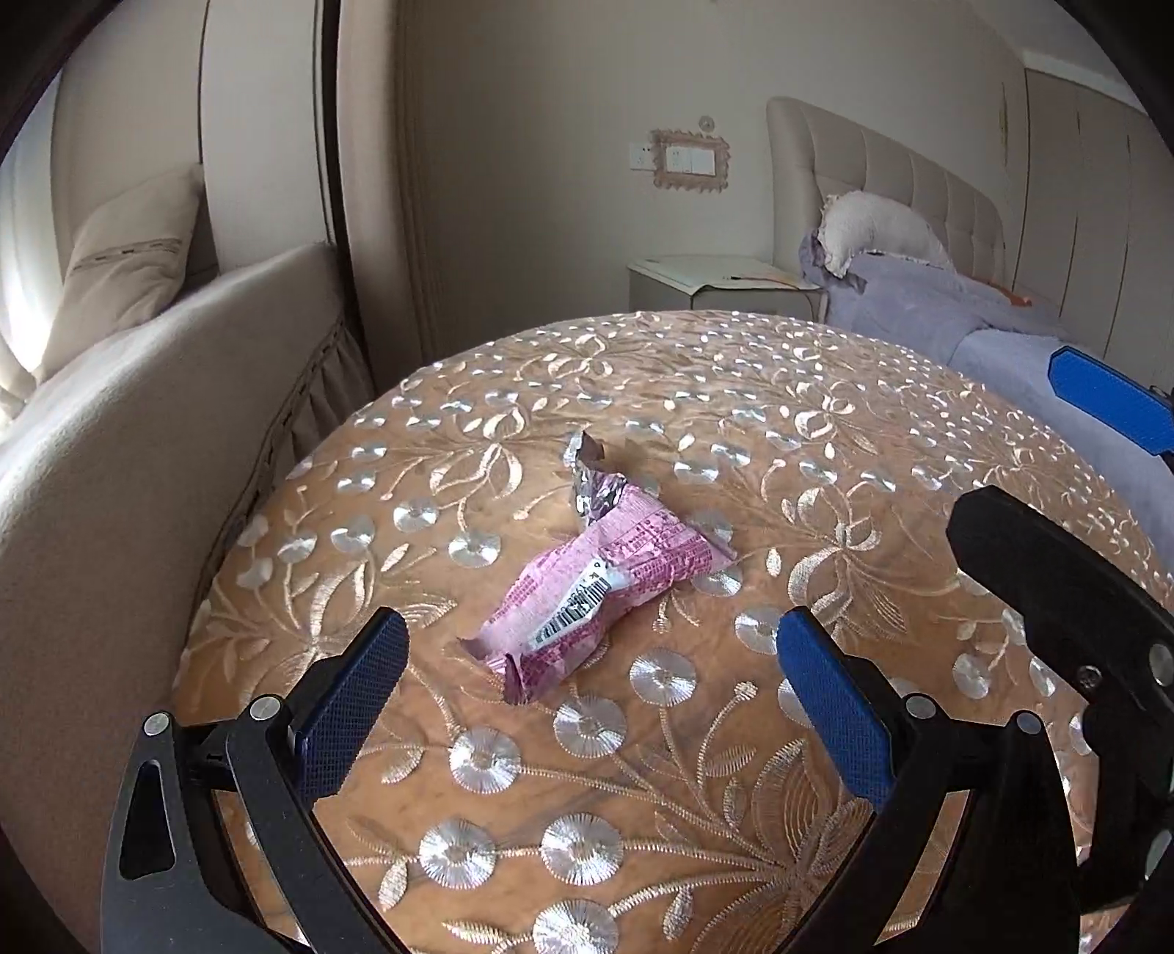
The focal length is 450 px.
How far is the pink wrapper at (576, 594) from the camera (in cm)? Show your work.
Actual size ≈ 9.0 cm
Opposite edges: (481, 661), (682, 522)
Size in the image = √((682 - 481)² + (661 - 522)²) = 244 px
Distance from the camera = focal length · actual size / size in the image = 450 · 9.0 / 244 = 16.6 cm
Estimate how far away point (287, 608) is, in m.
0.17
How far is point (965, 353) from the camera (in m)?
0.74
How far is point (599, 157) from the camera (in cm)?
101.9
